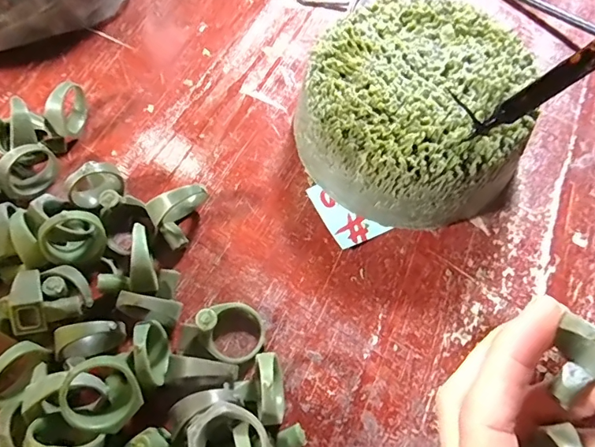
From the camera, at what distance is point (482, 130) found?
0.173 metres

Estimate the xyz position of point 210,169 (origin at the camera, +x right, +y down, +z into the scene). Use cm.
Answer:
(-4.5, -2.8, 22.7)

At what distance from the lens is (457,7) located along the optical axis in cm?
21.0

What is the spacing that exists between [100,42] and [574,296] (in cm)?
28.6

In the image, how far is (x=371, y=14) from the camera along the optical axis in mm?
210

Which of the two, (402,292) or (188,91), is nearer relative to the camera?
(402,292)

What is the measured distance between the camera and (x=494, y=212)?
21.4cm

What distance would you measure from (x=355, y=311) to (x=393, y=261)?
0.030m

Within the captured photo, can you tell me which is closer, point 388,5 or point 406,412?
point 406,412

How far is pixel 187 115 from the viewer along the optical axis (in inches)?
9.46

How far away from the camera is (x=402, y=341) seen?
0.191 meters

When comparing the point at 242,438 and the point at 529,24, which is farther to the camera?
the point at 529,24

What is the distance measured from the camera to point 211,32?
10.40 inches

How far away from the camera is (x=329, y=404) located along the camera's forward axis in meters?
0.182

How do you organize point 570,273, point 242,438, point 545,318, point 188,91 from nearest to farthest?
point 545,318 → point 242,438 → point 570,273 → point 188,91

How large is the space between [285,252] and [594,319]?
0.454 ft

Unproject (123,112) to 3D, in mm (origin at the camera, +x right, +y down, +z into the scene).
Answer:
(-96, -61, 242)

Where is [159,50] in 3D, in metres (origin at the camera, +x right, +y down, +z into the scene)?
(-0.081, -0.102, 0.259)

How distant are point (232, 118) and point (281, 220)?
0.217 feet

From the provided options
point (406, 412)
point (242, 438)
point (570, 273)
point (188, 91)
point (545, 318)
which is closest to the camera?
point (545, 318)

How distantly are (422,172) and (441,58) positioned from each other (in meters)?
0.054

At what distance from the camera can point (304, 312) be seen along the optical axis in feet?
0.647

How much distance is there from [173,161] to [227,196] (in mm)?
36
